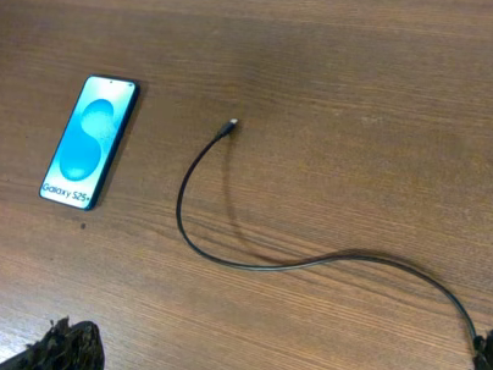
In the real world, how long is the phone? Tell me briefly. around 15.7 centimetres
